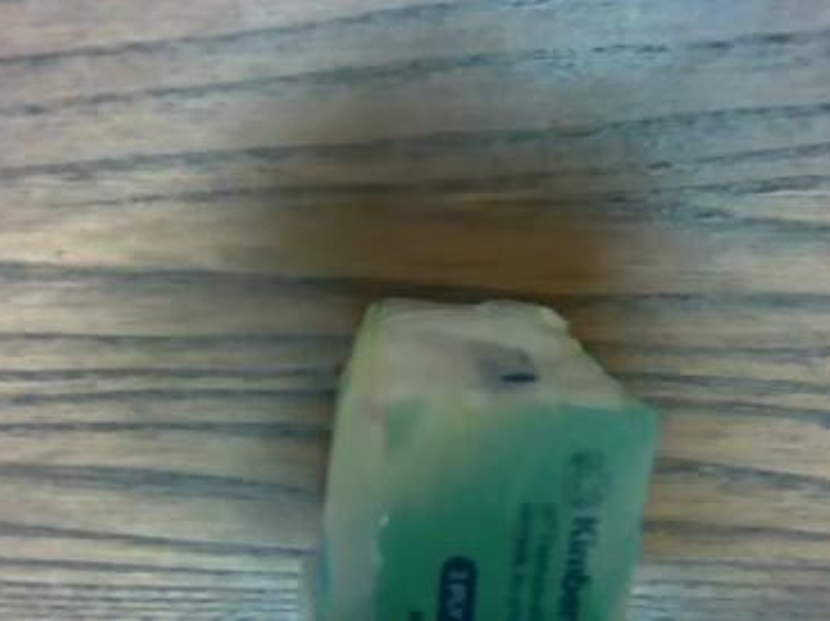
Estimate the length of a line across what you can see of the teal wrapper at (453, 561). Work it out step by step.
True size ~ 2.8 cm
Endpoints: (324, 546), (629, 582)
Size in the image = sqrt((629 - 324)**2 + (582 - 546)**2) = 307 px
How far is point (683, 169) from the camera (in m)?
0.10
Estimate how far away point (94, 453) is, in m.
0.11
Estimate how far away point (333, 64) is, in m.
0.09
